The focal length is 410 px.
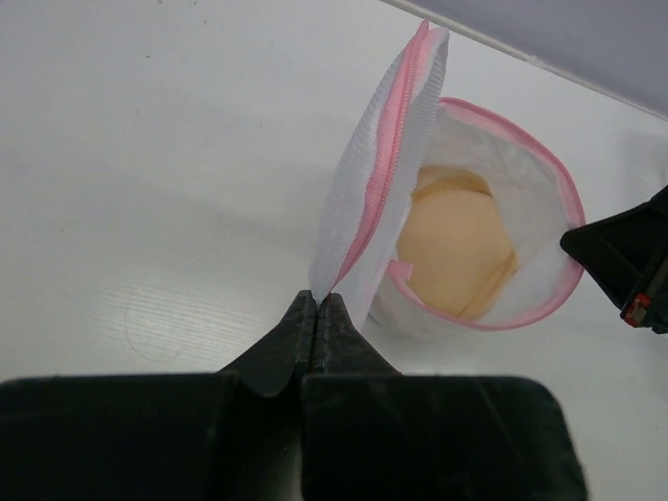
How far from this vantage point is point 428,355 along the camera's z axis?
0.392 meters

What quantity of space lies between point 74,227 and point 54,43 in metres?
0.197

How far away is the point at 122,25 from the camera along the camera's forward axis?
421 millimetres

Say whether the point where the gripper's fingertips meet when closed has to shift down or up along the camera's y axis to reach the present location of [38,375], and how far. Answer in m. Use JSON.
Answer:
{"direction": "down", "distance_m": 0.076}

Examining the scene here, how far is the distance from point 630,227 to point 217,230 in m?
0.318

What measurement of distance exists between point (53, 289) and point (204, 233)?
0.422ft

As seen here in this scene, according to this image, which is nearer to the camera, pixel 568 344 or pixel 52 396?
pixel 52 396

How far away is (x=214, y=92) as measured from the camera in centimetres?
42.2

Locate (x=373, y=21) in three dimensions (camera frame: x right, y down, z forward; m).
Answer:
(0.045, -0.293, 0.506)

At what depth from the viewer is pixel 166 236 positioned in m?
0.368

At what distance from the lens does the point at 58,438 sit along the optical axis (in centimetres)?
3.1

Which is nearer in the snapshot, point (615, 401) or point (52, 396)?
point (52, 396)

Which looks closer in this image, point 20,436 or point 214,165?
point 20,436

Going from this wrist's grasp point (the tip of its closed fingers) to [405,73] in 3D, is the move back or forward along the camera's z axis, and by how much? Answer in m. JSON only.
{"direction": "back", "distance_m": 0.019}

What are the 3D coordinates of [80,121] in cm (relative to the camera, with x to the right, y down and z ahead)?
(-24.1, -12.7, 38.1)

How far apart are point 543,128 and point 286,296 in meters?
0.397

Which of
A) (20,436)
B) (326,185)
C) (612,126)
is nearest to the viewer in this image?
(20,436)

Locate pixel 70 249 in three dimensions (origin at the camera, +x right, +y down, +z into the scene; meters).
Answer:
(-0.228, -0.005, 0.345)

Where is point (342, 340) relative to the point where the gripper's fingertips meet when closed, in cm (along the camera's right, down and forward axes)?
(0.7, 0.4, -5.3)

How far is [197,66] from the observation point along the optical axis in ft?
1.402

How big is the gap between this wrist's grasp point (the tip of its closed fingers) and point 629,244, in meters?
0.204

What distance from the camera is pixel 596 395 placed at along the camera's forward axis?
0.423 meters

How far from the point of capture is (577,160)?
0.518 metres

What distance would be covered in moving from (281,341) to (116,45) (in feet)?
1.471

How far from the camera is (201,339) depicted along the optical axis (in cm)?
34.9

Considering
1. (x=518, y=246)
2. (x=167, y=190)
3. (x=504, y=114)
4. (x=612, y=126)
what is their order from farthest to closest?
(x=612, y=126) → (x=504, y=114) → (x=167, y=190) → (x=518, y=246)

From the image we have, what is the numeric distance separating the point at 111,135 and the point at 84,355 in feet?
0.667
